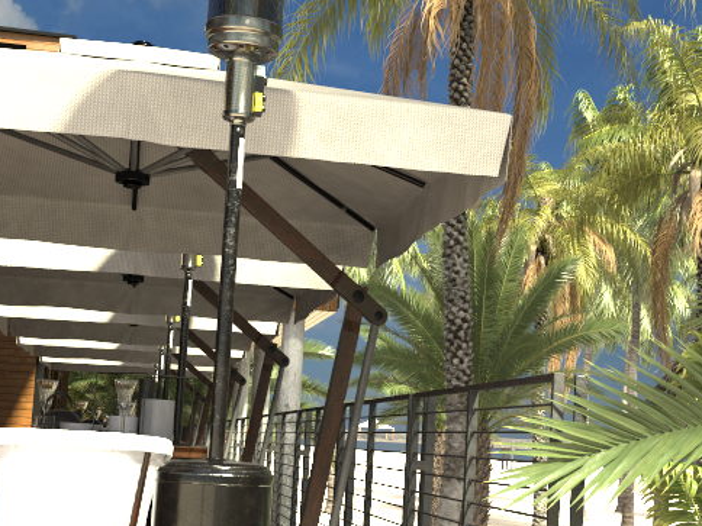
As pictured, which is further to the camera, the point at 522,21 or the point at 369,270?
the point at 369,270

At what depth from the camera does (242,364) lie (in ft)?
106

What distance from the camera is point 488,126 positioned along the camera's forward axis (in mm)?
4133

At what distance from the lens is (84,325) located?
12.8 meters

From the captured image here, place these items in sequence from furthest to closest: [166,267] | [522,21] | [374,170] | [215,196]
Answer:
[522,21] > [166,267] > [215,196] > [374,170]

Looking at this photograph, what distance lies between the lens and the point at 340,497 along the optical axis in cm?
508

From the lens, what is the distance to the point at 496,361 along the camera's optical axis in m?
20.0

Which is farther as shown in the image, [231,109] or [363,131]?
[363,131]

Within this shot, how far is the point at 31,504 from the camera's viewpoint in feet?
12.6

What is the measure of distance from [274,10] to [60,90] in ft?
2.40

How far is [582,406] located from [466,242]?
51.2ft

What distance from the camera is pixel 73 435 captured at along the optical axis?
12.5ft

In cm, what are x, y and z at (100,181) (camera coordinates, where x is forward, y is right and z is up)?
(608, -116, 38)

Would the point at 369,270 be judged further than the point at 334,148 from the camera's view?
Yes

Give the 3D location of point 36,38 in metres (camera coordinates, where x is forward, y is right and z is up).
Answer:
(21.15, -5.02, 3.60)

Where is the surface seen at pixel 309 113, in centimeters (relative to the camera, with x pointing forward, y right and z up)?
(404, -13, 46)

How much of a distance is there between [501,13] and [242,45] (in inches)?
594

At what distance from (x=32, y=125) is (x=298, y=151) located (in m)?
0.79

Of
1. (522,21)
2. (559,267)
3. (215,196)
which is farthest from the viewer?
(559,267)

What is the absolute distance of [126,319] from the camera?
10531mm

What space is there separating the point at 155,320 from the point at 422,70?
428 inches

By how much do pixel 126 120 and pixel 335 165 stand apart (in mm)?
1761

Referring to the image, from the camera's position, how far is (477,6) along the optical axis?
18.9 meters
